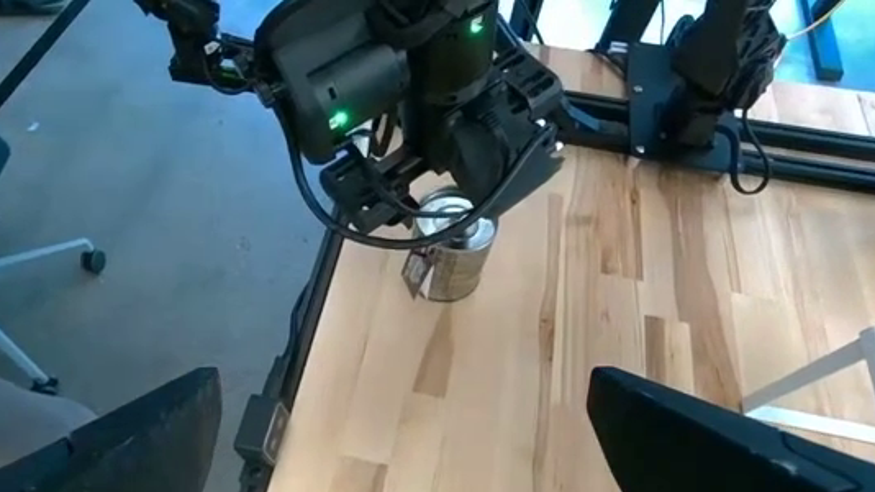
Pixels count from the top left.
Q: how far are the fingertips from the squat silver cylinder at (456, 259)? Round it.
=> 38 cm.
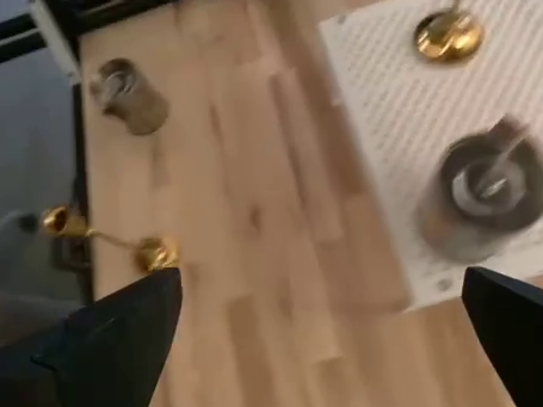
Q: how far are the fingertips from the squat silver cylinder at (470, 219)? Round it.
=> 18 cm.
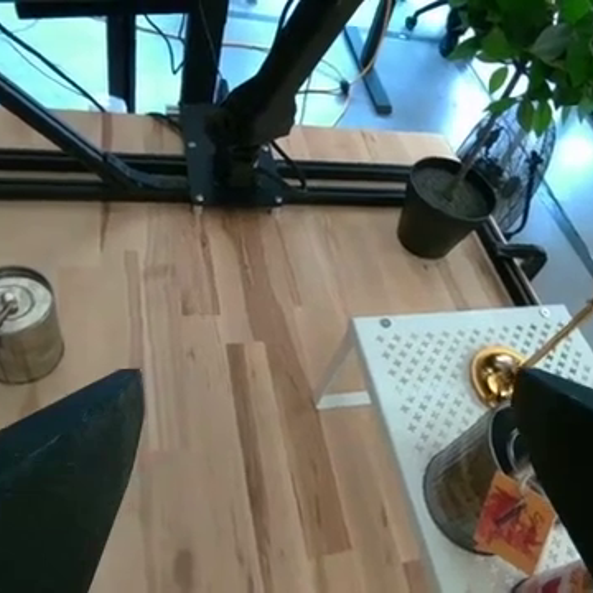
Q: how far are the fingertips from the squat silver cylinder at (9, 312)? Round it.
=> 44 cm.
